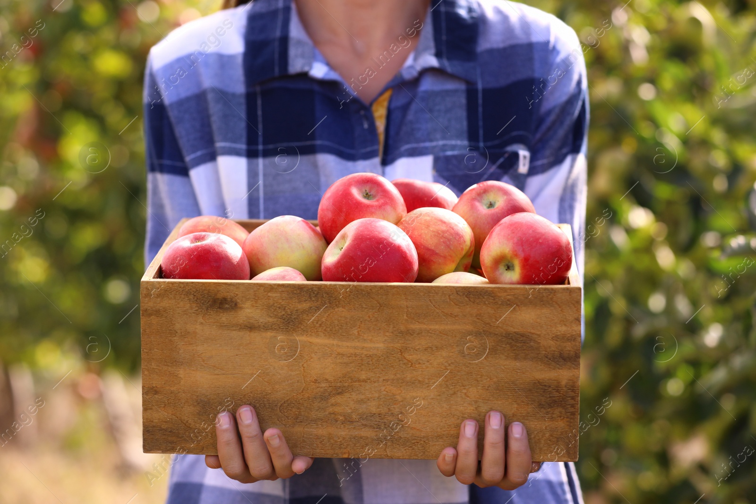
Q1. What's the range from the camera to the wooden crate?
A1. 84.0 centimetres from the camera.

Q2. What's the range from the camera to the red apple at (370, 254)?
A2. 84.5 centimetres from the camera.

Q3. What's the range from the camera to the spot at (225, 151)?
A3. 110.4 centimetres from the camera.

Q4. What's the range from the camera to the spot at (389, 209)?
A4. 92.0 centimetres from the camera.

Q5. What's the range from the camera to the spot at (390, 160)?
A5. 111.6 centimetres from the camera.

